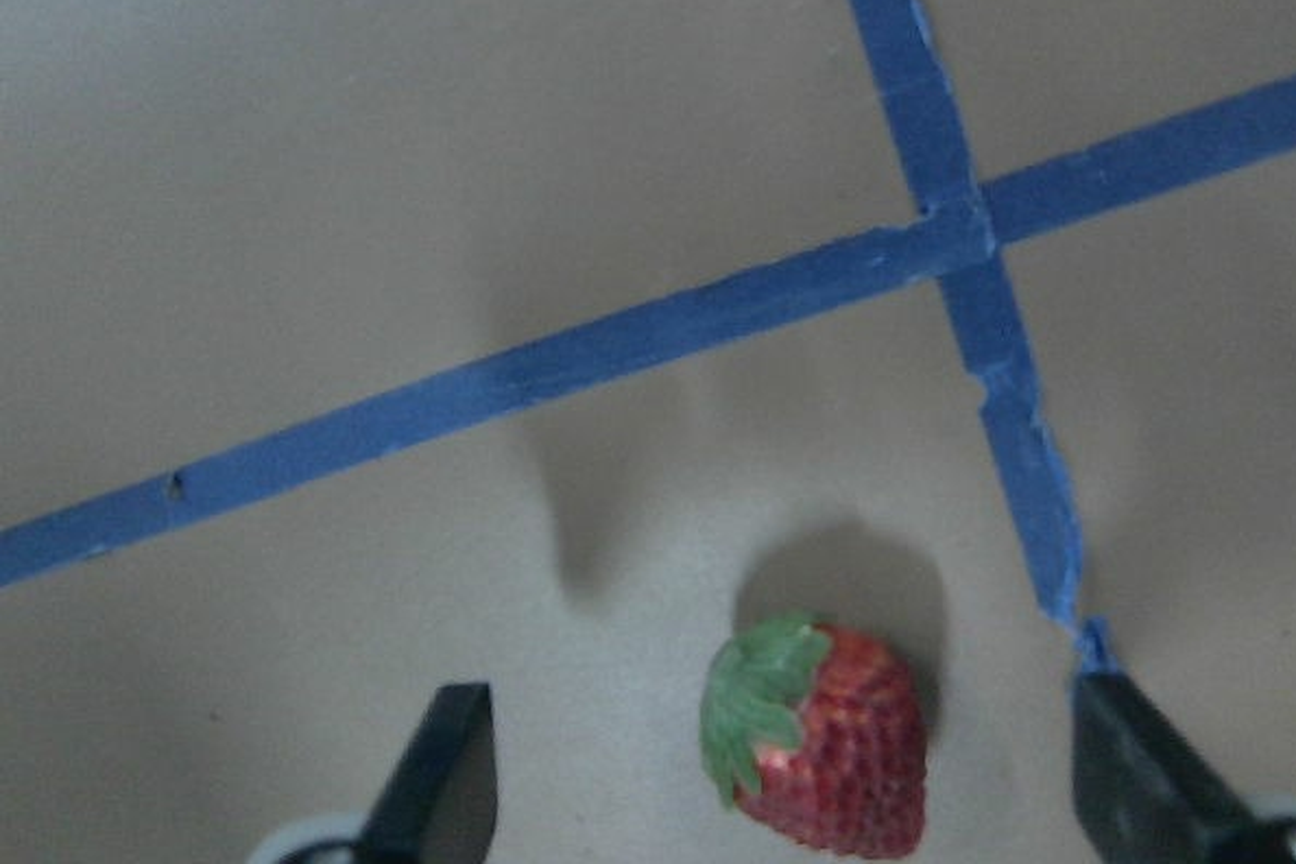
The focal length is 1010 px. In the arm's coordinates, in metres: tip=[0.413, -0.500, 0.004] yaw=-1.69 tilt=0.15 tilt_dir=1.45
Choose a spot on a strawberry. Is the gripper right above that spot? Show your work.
Strawberry: pixel (812, 712)
Where the gripper would land: (777, 708)
Error right in the picture ~ 0.007 m
Error up in the picture ~ 0.009 m
Picture right, in the arm's axes = (cos(yaw), sin(yaw)) = (cos(-1.69), sin(-1.69)) = (-0.119, -0.993)
Picture up, in the arm's axes = (-sin(yaw), cos(yaw)) = (0.993, -0.119)
Move = error right * picture right + error up * picture up = 0.007 * (-0.119, -0.993) + 0.009 * (0.993, -0.119) = (0.008, -0.008) m
New position = tip + move = (0.413, -0.500) + (0.008, -0.008) = (0.421, -0.508) m
Length of the move = sqrt(0.008**2 + (-0.008)**2) = 0.011 m
Lined up (within 0.02 m)? 0.011 < 0.02, so yes
